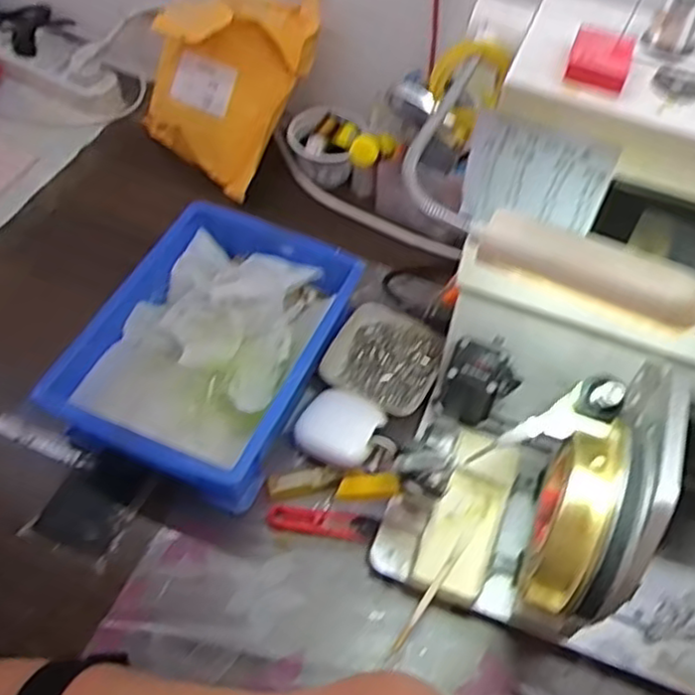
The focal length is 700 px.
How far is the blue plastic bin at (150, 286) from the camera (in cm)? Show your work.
Edge pixels: (257, 218), (137, 459)
Physical size ≈ 23.3 cm
Size in pixels = √((257 - 137)² + (459 - 218)²) = 269 px
Distance = focal length × physical size / size in pixels = 700 × 23.3 / 269 = 60.6 cm
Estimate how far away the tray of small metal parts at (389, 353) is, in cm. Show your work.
Edge pixels: (336, 334), (434, 383)
Physical size ≈ 10.0 cm
Size in pixels = √((434 - 336)² + (383 - 334)²) = 110 px
Distance = focal length × physical size / size in pixels = 700 × 10.0 / 110 = 63.6 cm
